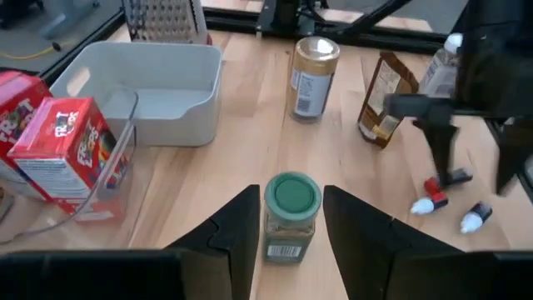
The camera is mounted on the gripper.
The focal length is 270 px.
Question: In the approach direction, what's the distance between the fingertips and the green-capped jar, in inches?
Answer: 2.9 inches more.

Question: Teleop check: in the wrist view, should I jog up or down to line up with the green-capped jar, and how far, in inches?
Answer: 2.2 inches down in the tool frame.

